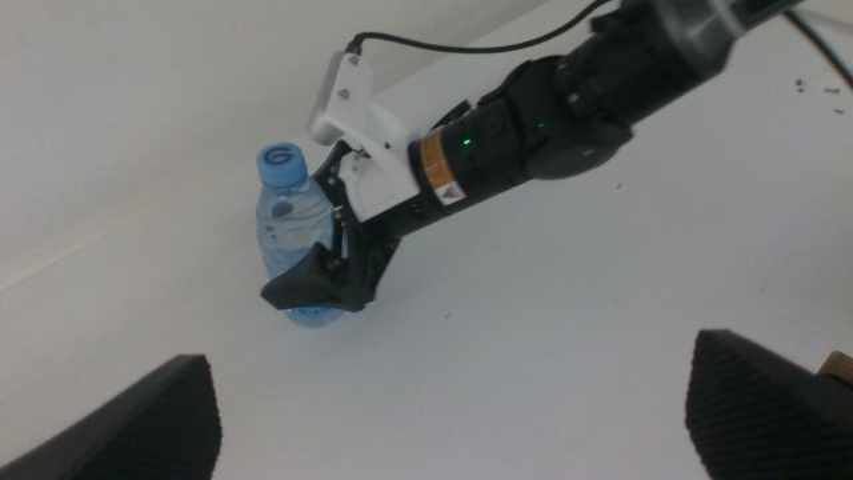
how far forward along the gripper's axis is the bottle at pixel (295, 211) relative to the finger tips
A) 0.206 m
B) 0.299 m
B

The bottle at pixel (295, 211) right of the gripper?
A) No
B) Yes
A

